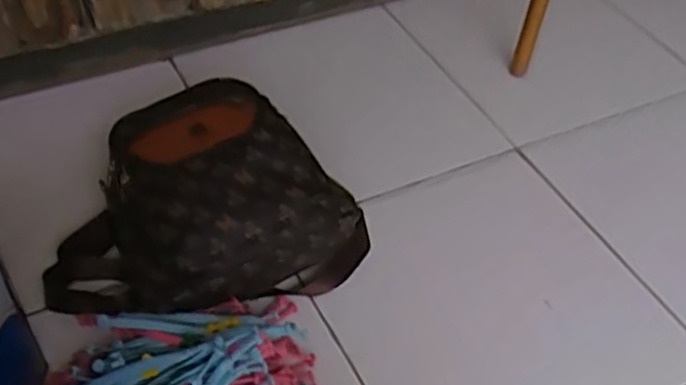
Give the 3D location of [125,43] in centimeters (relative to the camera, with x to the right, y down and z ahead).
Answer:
(-32.7, -22.3, 106.8)

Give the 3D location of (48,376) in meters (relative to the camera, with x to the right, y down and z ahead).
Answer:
(-0.318, 0.198, 0.748)

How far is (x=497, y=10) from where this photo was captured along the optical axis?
1.270m

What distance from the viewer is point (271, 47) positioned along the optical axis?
1.178 m

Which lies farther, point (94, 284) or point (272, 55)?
point (272, 55)

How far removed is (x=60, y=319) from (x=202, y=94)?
316 millimetres

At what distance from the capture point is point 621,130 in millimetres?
1103

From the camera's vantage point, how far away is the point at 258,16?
3.807 feet

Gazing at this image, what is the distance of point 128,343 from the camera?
2.405 feet

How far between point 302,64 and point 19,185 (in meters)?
0.485

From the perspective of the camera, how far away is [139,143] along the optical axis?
805 millimetres

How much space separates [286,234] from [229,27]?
48.9 cm

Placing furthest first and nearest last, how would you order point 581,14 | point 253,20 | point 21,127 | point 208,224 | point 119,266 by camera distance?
point 581,14 → point 253,20 → point 21,127 → point 119,266 → point 208,224

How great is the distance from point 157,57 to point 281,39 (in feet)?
0.678

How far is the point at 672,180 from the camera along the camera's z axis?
1074 mm

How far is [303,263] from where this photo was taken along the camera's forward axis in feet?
2.704

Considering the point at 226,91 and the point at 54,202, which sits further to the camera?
the point at 54,202

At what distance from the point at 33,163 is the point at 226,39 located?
0.356 meters

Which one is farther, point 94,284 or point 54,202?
point 54,202

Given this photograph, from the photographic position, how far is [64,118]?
1.059m

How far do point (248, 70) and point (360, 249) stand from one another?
0.424 m

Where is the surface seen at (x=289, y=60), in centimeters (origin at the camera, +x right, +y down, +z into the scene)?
(-9.0, -21.4, 118.7)

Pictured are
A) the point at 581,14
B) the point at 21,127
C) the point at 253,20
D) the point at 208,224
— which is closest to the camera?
the point at 208,224
